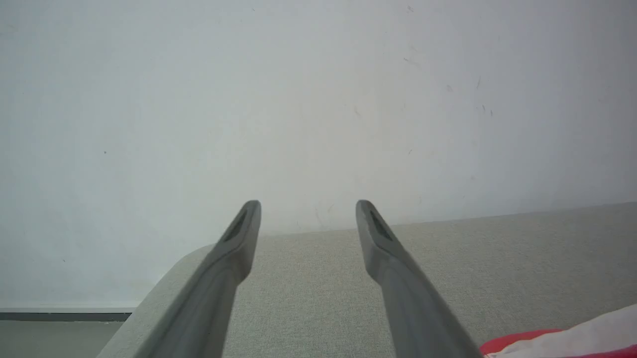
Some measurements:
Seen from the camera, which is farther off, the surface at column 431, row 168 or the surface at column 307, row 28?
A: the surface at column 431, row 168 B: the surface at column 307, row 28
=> A: the surface at column 431, row 168
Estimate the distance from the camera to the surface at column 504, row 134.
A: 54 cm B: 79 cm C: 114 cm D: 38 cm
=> A: 54 cm
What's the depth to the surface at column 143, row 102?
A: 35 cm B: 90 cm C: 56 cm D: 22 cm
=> C: 56 cm
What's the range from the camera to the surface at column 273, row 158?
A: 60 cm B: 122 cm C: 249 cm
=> A: 60 cm
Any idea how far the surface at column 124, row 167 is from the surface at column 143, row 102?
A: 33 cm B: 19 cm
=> B: 19 cm
